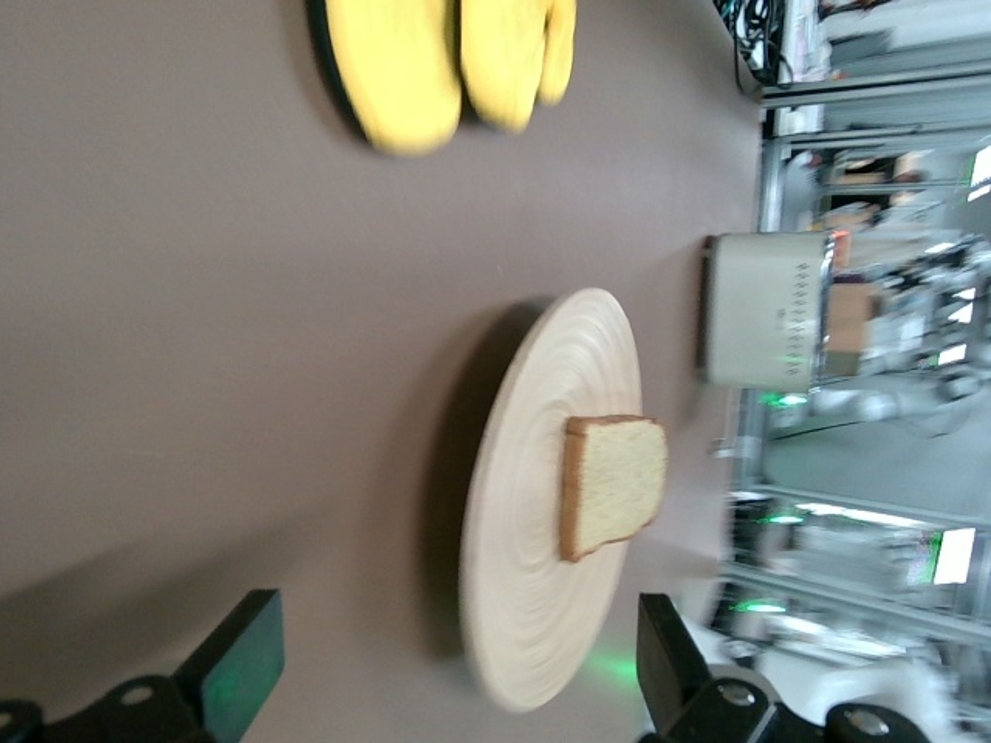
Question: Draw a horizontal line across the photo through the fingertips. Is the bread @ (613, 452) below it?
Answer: No.

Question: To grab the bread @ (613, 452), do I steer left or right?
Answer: Right.

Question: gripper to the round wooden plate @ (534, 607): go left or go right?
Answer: Right.

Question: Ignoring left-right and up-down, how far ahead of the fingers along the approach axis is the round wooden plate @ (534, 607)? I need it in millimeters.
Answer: About 265 mm.

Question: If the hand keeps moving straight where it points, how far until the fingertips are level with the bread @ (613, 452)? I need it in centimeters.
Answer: About 31.2 cm.

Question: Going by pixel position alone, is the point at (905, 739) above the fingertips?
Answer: No.

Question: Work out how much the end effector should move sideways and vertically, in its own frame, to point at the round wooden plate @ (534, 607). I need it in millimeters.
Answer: 35 mm right; 130 mm down.

